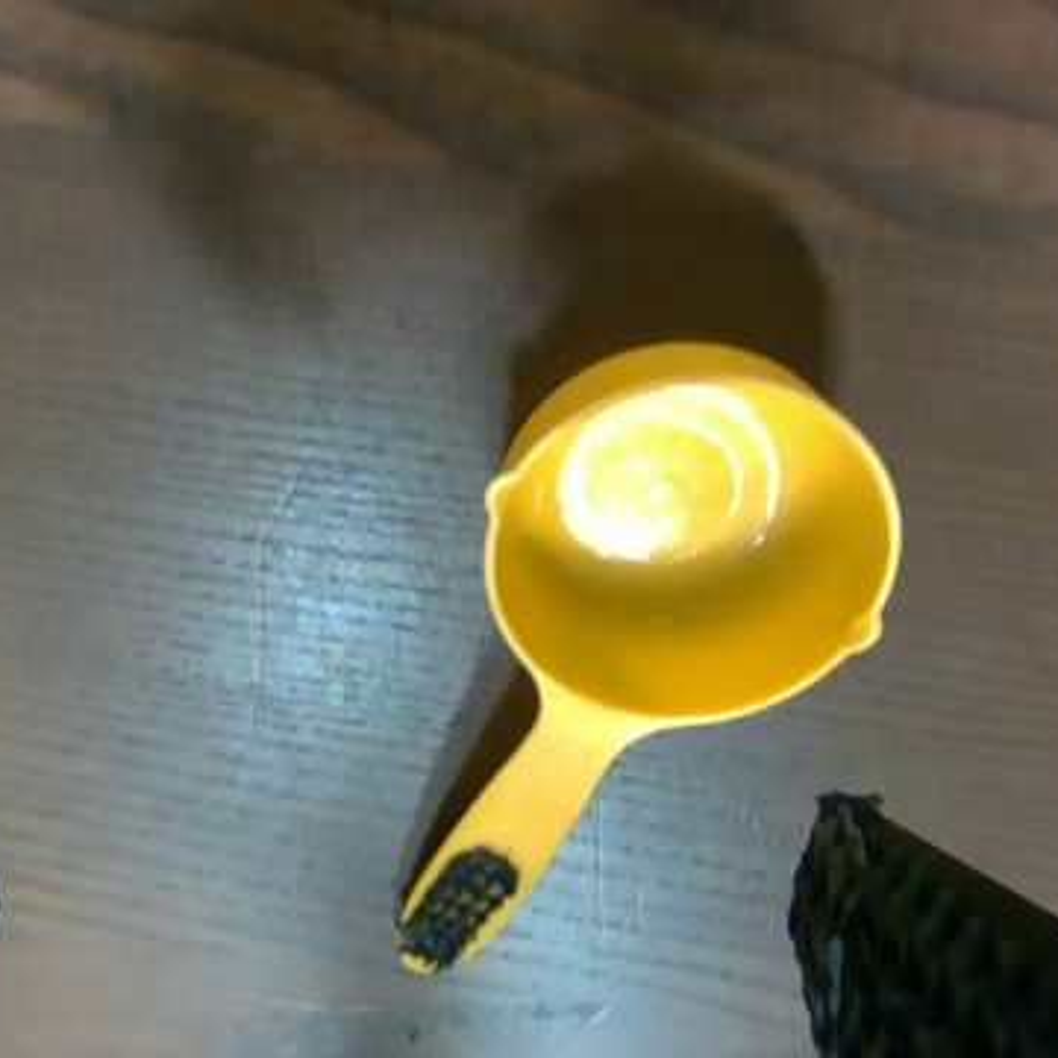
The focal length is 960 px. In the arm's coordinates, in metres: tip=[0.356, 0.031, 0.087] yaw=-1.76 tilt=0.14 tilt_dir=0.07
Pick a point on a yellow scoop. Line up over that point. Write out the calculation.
Yellow scoop: pixel (642, 618)
Going straight down, the gripper lands at: (413, 546)
Offset right in the image ≈ 0.044 m
Offset up in the image ≈ -0.011 m
Image right, in the arm's axes = (cos(yaw), sin(yaw)) = (cos(-1.76), sin(-1.76)) = (-0.188, -0.982)
Image up, in the arm's axes = (-sin(yaw), cos(yaw)) = (0.982, -0.188)
Move = offset right × image right + offset up × image up = 0.044 × (-0.188, -0.982) + (-0.011) × (0.982, -0.188) = (-0.019, -0.041) m
Goal = tip + move = (0.356, 0.031) + (-0.019, -0.041) = (0.337, -0.010) m
Distance to move = √((-0.019)² + (-0.041)²) = 0.045 m
Already lined up (within 0.02 m)? 0.045 ≥ 0.02, so no
